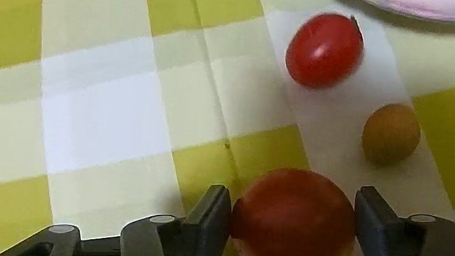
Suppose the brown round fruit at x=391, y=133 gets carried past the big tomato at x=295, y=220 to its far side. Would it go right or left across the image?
left
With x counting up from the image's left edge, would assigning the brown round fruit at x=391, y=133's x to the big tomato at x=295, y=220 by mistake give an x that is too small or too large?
too large
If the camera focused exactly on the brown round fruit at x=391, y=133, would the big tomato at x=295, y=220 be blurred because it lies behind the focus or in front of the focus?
in front of the focus
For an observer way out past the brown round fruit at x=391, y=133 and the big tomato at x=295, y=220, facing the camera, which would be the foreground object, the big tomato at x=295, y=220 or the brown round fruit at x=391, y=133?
the brown round fruit
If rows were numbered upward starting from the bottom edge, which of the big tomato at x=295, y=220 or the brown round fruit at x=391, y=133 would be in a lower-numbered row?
the big tomato
